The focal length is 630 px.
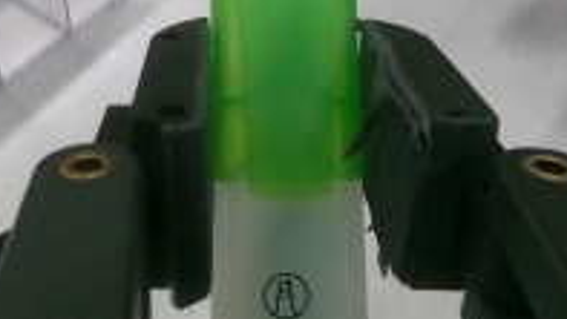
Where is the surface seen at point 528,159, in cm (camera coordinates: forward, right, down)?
(7.6, 2.9, 0.0)

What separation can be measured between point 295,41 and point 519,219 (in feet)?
0.13

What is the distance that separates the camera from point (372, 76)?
90mm

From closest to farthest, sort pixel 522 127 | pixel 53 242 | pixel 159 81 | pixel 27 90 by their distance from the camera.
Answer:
1. pixel 53 242
2. pixel 159 81
3. pixel 27 90
4. pixel 522 127

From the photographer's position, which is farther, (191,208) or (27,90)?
(27,90)

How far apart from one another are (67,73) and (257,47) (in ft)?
0.68

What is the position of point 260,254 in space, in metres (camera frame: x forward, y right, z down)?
(0.090, -0.003, 0.013)

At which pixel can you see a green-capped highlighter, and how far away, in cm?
(286, 205), 8.9 cm

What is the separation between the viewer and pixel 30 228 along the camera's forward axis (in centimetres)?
6.1

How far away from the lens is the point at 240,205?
0.09m

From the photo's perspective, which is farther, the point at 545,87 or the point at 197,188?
the point at 545,87

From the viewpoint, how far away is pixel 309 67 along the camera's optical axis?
89 millimetres

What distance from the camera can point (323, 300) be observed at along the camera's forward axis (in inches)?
3.59

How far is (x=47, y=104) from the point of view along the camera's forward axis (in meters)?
0.26

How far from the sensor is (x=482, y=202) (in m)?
0.08

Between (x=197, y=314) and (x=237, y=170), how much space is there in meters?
0.14

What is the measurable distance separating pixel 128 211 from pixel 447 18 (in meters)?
0.29

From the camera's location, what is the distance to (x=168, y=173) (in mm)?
72
